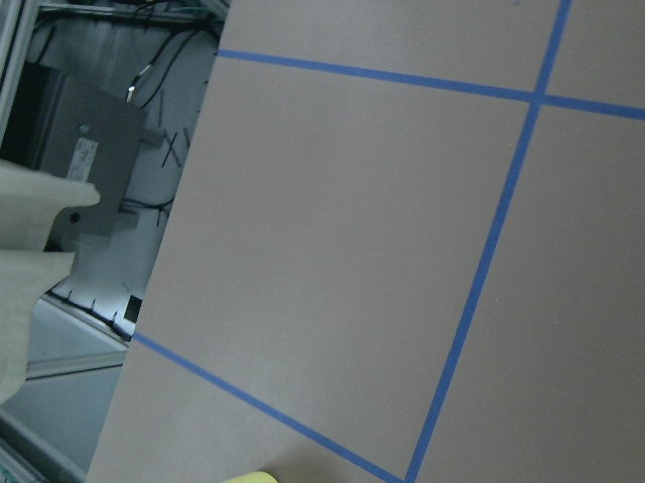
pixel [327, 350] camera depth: 52 centimetres
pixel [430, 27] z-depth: 50 centimetres
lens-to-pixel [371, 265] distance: 50 centimetres
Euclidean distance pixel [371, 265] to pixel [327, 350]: 11 centimetres
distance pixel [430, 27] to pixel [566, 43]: 14 centimetres
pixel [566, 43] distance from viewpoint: 44 centimetres
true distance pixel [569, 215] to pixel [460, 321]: 14 centimetres
